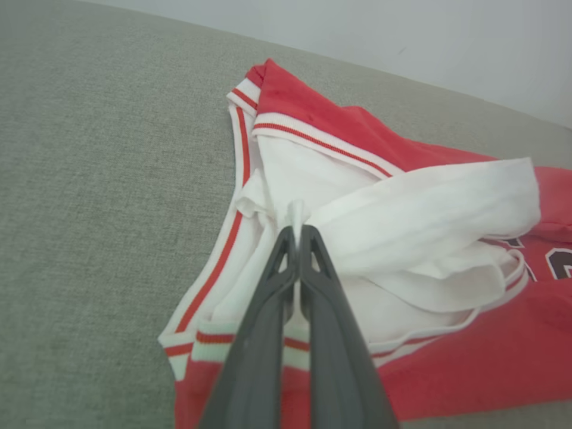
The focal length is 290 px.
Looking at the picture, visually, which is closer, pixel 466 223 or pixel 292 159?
pixel 466 223

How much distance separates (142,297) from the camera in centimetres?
11.8

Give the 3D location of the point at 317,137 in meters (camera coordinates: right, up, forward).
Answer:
(0.019, 0.045, 0.171)

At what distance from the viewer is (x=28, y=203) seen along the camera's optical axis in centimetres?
13.1

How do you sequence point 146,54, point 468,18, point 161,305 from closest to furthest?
1. point 161,305
2. point 146,54
3. point 468,18

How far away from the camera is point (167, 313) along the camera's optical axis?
116 mm

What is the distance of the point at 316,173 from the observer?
0.522 feet

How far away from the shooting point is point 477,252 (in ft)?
0.44

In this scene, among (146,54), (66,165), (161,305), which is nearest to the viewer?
(161,305)

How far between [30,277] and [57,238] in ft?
0.06

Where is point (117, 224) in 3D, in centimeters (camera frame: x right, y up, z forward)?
(-7.7, -0.5, 13.3)

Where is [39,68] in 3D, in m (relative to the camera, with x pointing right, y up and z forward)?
(-0.170, 0.101, 0.199)

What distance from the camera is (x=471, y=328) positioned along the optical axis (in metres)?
0.13

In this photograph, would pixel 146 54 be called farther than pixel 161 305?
Yes

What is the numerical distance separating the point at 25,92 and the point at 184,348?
18.9 centimetres

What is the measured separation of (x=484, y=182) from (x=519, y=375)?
0.09 metres

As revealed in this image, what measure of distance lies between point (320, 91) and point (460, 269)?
0.20m

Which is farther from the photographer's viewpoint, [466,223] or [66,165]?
[66,165]

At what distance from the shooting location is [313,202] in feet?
0.47

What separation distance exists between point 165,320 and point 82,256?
0.05m

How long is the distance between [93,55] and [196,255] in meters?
0.20

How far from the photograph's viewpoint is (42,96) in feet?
0.58

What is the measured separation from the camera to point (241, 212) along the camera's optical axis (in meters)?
0.15
